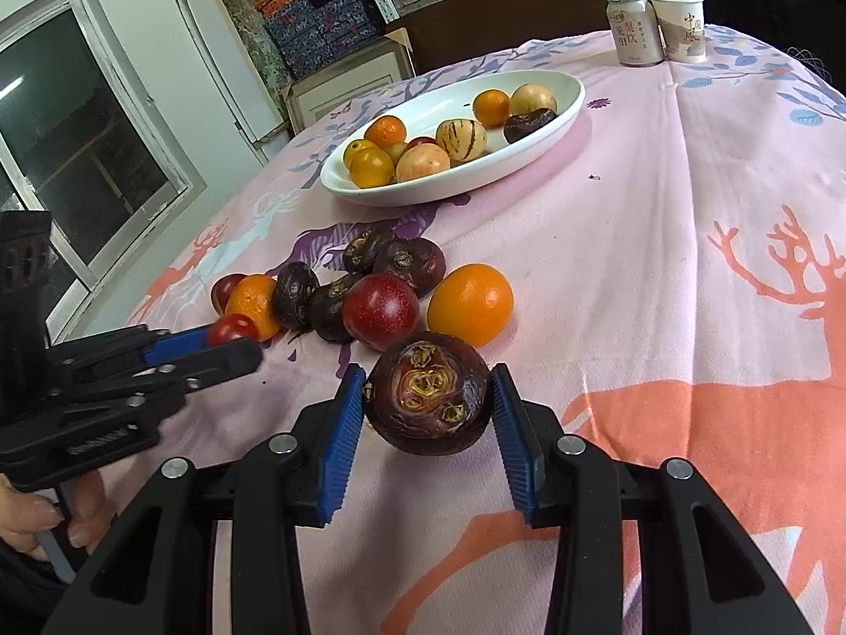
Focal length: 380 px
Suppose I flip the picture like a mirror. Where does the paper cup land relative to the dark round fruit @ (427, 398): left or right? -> left
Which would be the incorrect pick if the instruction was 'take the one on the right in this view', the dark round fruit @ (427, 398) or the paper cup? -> the dark round fruit
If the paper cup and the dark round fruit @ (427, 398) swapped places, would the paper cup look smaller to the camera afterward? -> no
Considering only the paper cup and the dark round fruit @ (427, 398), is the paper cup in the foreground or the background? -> the background
